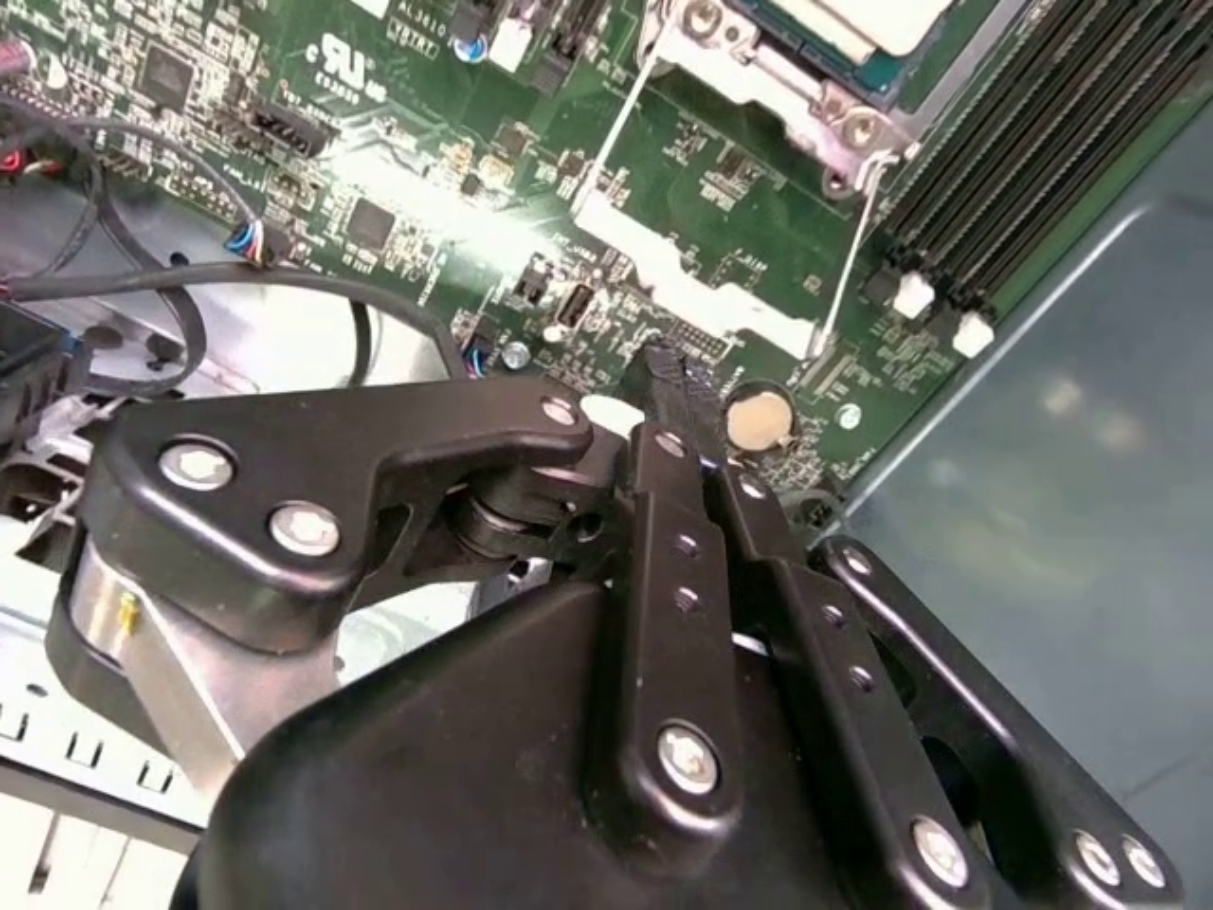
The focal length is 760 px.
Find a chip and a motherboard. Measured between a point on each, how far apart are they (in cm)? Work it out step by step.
Chip: at (165, 80), depth ≈ 18.6 cm
Motherboard: at (815, 194), depth ≈ 19.4 cm
Gap in the image plane ≈ 16.7 cm
Depth gap = 19.4 - 18.6 = 0.8 cm
Total distance = √(gap in the image plane² + depth gap²) = √(16.7² + 0.8²) = 16.7 cm
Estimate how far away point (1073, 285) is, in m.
0.194
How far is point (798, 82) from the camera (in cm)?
17.5
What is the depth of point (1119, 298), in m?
0.178
